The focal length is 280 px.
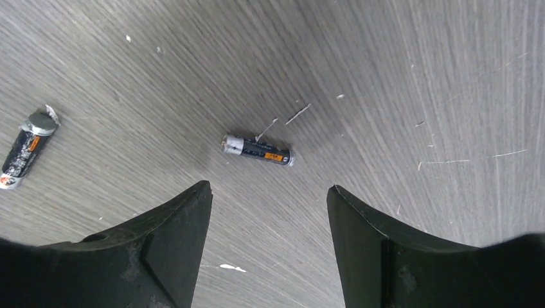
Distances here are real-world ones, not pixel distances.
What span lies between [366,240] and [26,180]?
0.17 meters

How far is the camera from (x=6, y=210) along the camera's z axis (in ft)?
0.49

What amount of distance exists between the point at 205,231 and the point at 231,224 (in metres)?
0.06

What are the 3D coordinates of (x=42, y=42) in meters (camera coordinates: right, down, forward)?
(-0.089, -0.043, 0.106)

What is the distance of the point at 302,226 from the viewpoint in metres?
0.22

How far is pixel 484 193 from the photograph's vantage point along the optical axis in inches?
9.72

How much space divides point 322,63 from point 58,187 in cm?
15.2

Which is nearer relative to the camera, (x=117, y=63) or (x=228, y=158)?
(x=117, y=63)

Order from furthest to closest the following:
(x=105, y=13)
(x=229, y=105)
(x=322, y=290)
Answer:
(x=322, y=290) > (x=229, y=105) > (x=105, y=13)

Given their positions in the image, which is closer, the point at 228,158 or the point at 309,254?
the point at 228,158

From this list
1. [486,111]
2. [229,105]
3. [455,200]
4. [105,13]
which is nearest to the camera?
[105,13]

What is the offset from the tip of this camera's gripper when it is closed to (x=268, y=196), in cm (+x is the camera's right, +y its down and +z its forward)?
(0.0, 1.1, 3.7)

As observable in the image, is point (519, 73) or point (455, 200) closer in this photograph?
point (519, 73)

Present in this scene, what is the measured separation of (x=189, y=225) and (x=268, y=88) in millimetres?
74

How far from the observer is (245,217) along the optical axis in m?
0.20

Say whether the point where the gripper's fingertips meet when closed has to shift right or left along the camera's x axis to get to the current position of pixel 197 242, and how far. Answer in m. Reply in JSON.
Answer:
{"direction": "left", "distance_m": 0.030}

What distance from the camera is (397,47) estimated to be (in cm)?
13.9

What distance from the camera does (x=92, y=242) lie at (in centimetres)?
6.2

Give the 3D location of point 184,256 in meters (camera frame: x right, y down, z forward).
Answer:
(-0.033, 0.038, 0.103)

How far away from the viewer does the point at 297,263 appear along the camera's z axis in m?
0.25

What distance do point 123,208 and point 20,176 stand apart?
5.2 centimetres

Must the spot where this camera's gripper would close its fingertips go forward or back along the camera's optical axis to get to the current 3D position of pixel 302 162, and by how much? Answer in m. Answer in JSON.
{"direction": "forward", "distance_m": 0.025}

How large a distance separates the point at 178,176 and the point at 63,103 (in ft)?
0.21

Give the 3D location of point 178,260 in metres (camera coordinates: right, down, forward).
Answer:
(-0.034, 0.038, 0.098)

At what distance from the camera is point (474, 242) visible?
30.9 cm

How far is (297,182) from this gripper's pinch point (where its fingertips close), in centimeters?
4.0

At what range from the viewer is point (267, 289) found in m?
0.27
